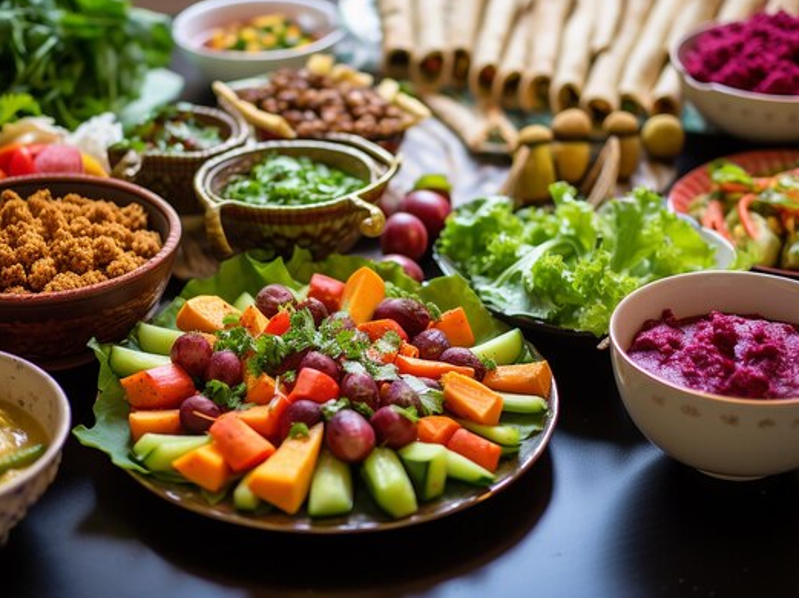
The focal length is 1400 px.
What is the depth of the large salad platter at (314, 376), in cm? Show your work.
Endpoints: (89, 345), (557, 400)
Actual size ≈ 24.8 cm
Size in the image = √((557 − 89)² + (400 − 345)²) = 471 px
Depth = focal length × actual size ÷ size in the image = 1400 × 24.8 ÷ 471 = 73.7 cm
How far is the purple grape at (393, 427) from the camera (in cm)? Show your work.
Endpoints: (370, 421), (416, 421)
Actual size ≈ 2.3 cm
Size in the image = 416 − 370 = 46 px
Depth = focal length × actual size ÷ size in the image = 1400 × 2.3 ÷ 46 = 70.0 cm
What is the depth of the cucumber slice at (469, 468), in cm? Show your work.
Endpoints: (445, 459), (493, 483)
Actual size ≈ 2.7 cm
Size in the image = √((493 − 445)² + (483 − 459)²) = 54 px
Depth = focal length × actual size ÷ size in the image = 1400 × 2.7 ÷ 54 = 70.0 cm
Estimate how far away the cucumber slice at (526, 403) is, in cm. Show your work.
Endpoints: (502, 402), (547, 406)
Actual size ≈ 2.4 cm
Size in the image = √((547 − 502)² + (406 − 402)²) = 45 px
Depth = focal length × actual size ÷ size in the image = 1400 × 2.4 ÷ 45 = 74.7 cm
